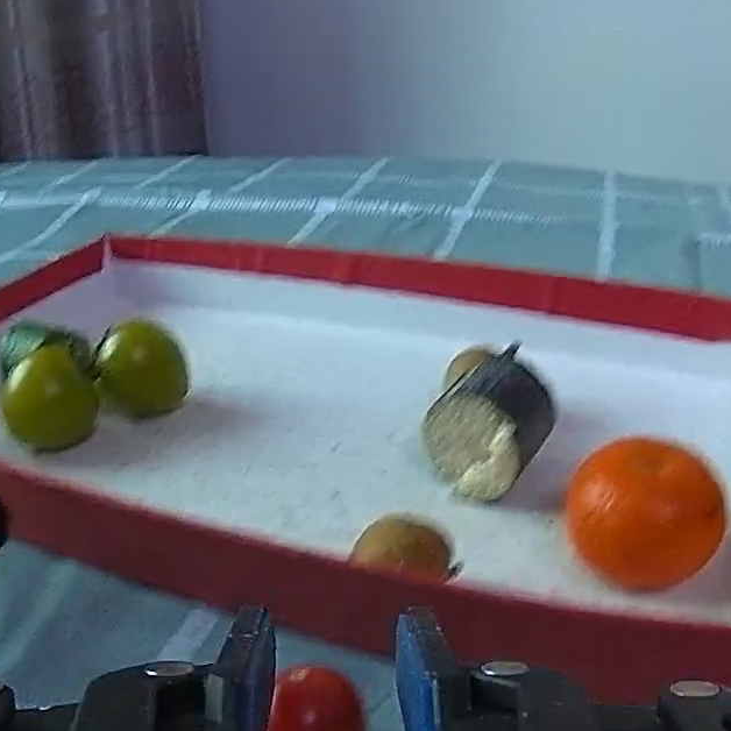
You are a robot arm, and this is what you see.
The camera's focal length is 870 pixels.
Suppose a toss meant for the dark cut cylinder at pixel (482, 434) hit the orange at pixel (644, 508) instead. Did it go wide to the right or left of the target, as seen by the camera?
Right
Sweeping your eyes across the image from left to right, which do you reach first, the dark cut cylinder at pixel (482, 434) or the orange at pixel (644, 508)?
The dark cut cylinder
